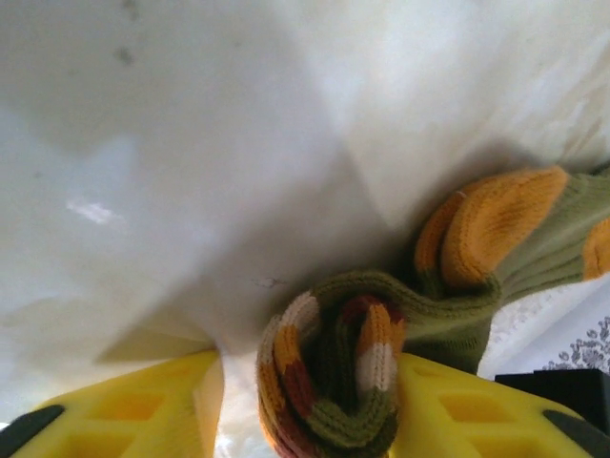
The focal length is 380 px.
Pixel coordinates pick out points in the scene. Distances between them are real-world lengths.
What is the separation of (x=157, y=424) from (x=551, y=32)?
10.4cm

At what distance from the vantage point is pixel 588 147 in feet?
0.43

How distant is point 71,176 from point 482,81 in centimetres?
7.4

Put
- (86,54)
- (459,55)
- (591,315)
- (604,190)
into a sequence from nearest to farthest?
1. (86,54)
2. (459,55)
3. (604,190)
4. (591,315)

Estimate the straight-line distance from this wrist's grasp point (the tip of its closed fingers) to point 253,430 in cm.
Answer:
7.1

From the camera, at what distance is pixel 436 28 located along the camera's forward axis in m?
0.06

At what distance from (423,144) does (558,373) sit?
0.384 feet

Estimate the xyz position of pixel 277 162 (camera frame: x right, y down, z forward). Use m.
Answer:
(-0.003, -0.011, 0.060)

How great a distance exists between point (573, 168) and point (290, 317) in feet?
0.42

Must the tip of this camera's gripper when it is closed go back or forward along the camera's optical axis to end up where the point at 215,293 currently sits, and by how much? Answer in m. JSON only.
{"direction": "back", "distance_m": 0.019}

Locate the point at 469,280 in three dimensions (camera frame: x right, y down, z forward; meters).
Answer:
(0.043, 0.012, 0.095)

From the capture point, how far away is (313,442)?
2.92 inches

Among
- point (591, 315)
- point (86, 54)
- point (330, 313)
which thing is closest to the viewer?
point (86, 54)

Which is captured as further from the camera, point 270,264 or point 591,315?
point 591,315

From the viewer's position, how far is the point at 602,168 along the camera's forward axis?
15.8cm

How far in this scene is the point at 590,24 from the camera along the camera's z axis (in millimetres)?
81

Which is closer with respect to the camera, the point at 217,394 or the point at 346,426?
the point at 346,426

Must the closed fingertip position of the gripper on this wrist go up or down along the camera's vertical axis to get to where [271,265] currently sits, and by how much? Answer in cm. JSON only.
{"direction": "up", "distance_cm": 2.7}

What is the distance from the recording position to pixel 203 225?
61 mm

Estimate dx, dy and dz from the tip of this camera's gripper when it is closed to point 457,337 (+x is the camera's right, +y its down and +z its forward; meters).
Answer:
(0.044, -0.005, 0.012)

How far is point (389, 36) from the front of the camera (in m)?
0.06

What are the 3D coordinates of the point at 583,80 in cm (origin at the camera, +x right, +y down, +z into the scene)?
(7.4, -3.9, 9.6)

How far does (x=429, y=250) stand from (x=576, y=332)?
2.355ft

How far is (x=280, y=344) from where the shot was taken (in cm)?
7.6

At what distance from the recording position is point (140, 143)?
0.05m

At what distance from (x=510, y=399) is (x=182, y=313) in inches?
2.50
